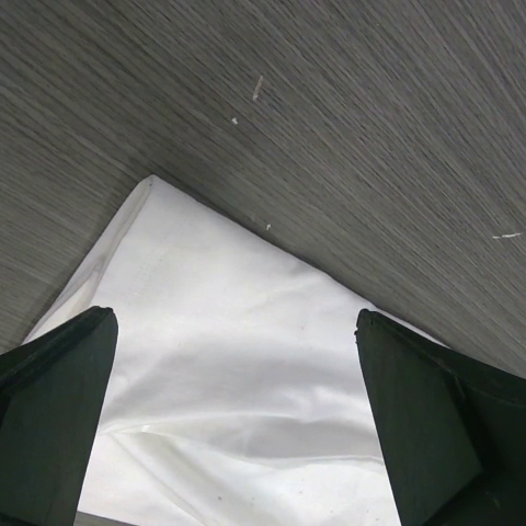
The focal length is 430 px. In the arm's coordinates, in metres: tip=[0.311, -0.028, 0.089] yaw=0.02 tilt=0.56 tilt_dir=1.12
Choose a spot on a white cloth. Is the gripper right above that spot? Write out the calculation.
White cloth: pixel (238, 422)
Spot straight below the gripper: (201, 257)
Error right in the picture ≈ 0.022 m
Error up in the picture ≈ -0.116 m
Picture right, in the arm's axes = (cos(yaw), sin(yaw)) = (cos(0.02), sin(0.02)) = (1.000, 0.020)
Picture up, in the arm's axes = (-sin(yaw), cos(yaw)) = (-0.020, 1.000)
Move = error right × picture right + error up × picture up = 0.022 × (1.000, 0.020) + (-0.116) × (-0.020, 1.000) = (0.024, -0.116) m
Target = tip + move = (0.311, -0.028) + (0.024, -0.116) = (0.335, -0.144) m
Distance to move = √(0.024² + (-0.116)²) = 0.118 m
Lined up (within 0.02 m)? 0.118 ≥ 0.02, so no
